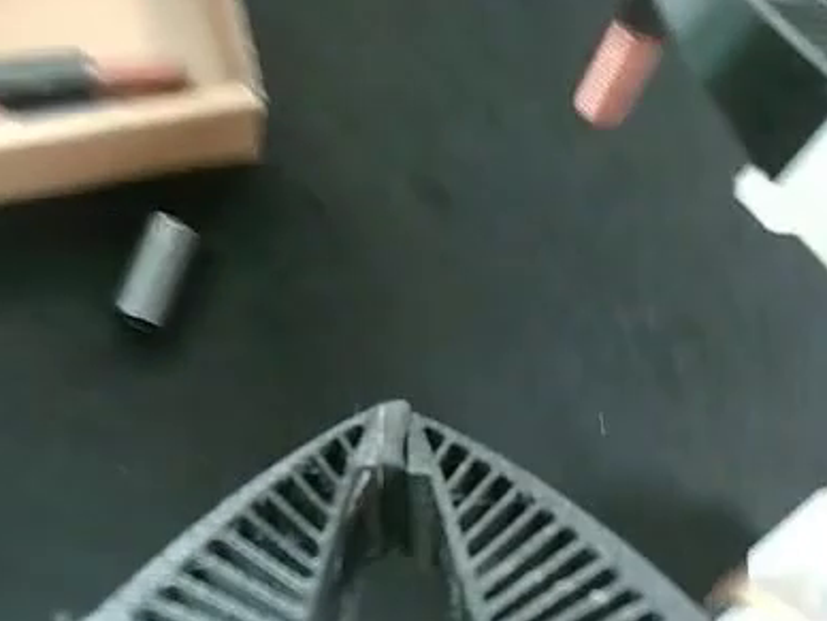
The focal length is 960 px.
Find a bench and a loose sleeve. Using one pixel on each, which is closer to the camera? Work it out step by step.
Bench: pixel (467, 233), depth ≈ 34.8 cm
Loose sleeve: pixel (158, 267), depth ≈ 31.6 cm
Depths: 31.6 < 34.8
Closer to the camera: loose sleeve
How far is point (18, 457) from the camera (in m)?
0.291
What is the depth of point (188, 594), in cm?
9.6
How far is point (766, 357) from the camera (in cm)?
36.0
